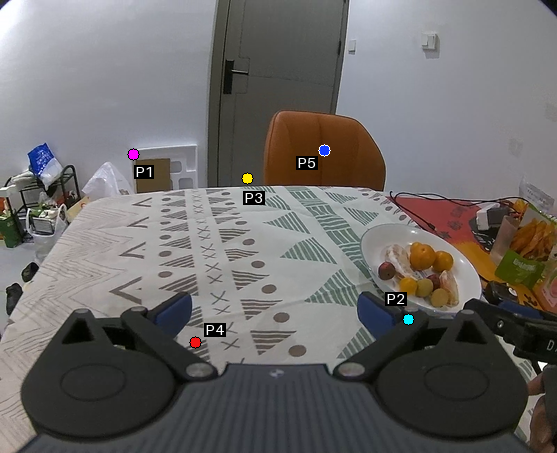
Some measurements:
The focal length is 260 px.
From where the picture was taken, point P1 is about 139.8 centimeters away.
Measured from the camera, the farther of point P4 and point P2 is point P4.
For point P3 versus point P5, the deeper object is point P3.
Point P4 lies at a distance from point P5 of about 75.0 centimeters.
